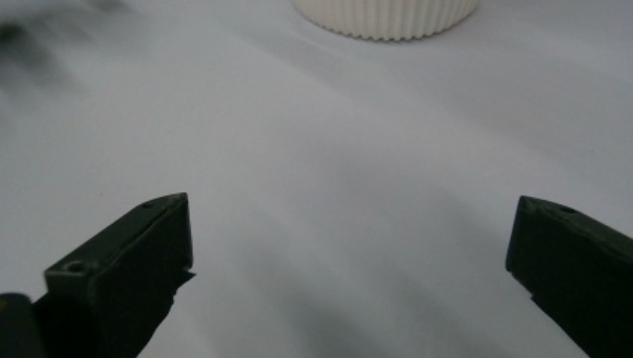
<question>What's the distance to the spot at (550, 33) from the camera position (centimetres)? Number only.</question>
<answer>20.6</answer>
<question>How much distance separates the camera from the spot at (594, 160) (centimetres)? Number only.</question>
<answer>14.9</answer>
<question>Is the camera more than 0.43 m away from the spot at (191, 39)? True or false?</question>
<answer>False.</answer>
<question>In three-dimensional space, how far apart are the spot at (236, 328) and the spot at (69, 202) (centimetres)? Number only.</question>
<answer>12.3</answer>
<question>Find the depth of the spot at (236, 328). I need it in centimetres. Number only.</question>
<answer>12.6</answer>
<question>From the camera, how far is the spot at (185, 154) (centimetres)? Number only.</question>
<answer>18.4</answer>
